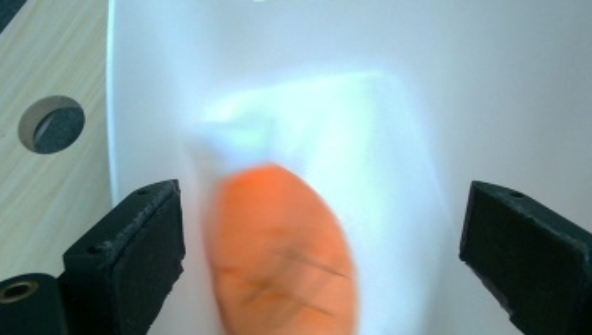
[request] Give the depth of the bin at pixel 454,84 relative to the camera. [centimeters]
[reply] roughly 25.3 cm
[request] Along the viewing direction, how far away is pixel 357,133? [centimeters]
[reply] roughly 27.7 cm
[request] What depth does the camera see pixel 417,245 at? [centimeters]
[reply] roughly 25.2 cm
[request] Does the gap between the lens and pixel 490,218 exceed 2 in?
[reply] yes
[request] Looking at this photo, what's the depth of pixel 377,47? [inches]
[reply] roughly 11.0 in
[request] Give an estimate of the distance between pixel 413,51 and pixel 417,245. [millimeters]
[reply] roughly 142 mm
